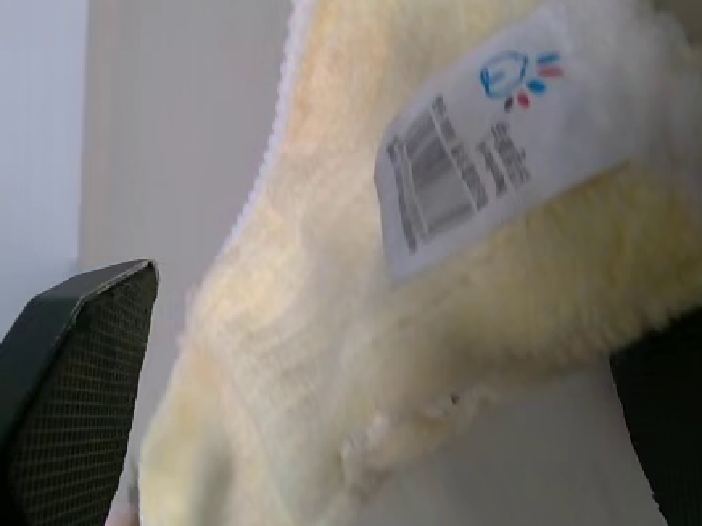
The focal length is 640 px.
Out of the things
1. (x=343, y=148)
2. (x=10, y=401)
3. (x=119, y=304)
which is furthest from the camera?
(x=343, y=148)

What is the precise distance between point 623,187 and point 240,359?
3.78 inches

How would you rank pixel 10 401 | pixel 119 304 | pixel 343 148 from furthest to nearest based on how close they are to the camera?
pixel 343 148, pixel 119 304, pixel 10 401

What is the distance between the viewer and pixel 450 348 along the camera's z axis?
78 mm

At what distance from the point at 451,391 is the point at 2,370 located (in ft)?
0.17

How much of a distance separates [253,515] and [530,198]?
106 millimetres

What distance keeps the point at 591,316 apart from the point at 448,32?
4.3 centimetres

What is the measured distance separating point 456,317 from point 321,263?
0.169ft

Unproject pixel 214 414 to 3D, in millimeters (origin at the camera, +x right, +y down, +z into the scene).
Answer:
(-31, 35, 148)

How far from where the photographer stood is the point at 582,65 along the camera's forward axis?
0.221 feet

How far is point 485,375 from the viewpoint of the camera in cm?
7.6

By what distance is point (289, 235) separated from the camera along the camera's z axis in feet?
0.44

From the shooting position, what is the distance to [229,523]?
151mm

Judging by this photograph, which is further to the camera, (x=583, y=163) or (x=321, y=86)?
(x=321, y=86)

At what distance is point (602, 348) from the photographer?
7.1cm

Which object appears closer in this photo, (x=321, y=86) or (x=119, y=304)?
(x=119, y=304)

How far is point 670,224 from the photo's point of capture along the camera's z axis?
0.06 metres

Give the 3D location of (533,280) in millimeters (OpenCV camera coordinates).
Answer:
(19, 2, 69)

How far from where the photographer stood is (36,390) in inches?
2.40

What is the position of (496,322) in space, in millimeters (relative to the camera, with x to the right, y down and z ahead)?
(16, 7, 73)

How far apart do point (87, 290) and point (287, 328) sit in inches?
2.38

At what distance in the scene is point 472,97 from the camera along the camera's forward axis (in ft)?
0.25

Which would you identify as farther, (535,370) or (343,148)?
(343,148)
